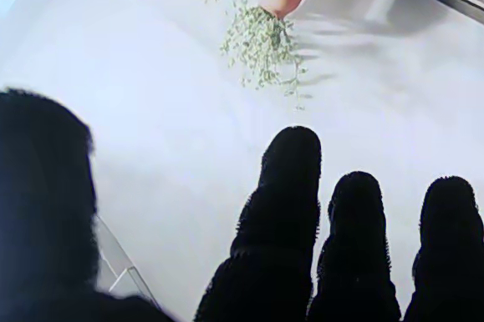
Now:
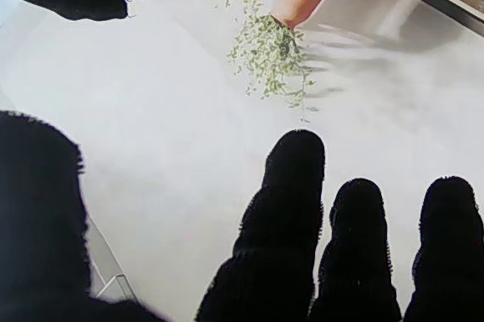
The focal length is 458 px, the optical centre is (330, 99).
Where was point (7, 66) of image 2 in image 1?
[4, 72]
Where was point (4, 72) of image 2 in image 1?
[1, 79]
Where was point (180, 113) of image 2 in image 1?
[177, 108]
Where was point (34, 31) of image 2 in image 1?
[27, 35]
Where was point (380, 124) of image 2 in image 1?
[373, 107]
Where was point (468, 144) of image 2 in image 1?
[458, 121]
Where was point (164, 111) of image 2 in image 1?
[162, 107]
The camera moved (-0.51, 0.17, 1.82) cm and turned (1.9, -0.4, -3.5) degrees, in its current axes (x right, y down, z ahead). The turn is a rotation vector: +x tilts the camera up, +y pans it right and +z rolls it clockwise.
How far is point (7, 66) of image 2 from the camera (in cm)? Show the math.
In image 1: (4, 72)
Lens distortion: small
With the camera's turn undone = (4, 72) rotated by (-1.9, 0.4, 3.5) degrees = (11, 68)
Parallax in x = 11 - 7 = 4 px, too small to triangulate
Depth ≈ 98.5 cm
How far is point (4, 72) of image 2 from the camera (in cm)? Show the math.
In image 1: (1, 79)
Lens distortion: small
With the camera's turn undone = (1, 79) rotated by (-1.9, 0.4, 3.5) degrees = (8, 74)
Parallax in x = 8 - 4 = 4 px, too small to triangulate
Depth ≈ 97.8 cm
